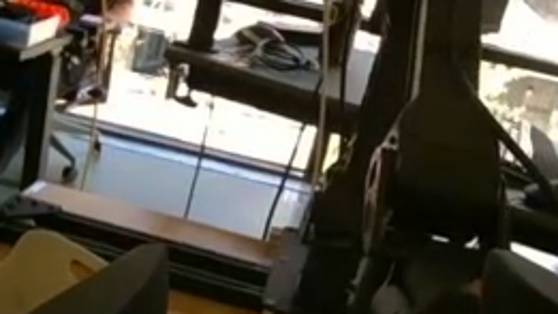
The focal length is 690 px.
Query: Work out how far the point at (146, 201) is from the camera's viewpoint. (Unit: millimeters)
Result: about 2981 millimeters
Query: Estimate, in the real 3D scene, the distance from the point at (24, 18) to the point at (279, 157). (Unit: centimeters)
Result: about 161.9 centimeters
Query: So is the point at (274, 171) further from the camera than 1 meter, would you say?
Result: yes
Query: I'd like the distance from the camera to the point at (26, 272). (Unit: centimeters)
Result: about 61.9 centimeters
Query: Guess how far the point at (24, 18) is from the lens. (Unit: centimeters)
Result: about 208.4 centimeters
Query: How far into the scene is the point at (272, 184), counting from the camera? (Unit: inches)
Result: about 135.1 inches
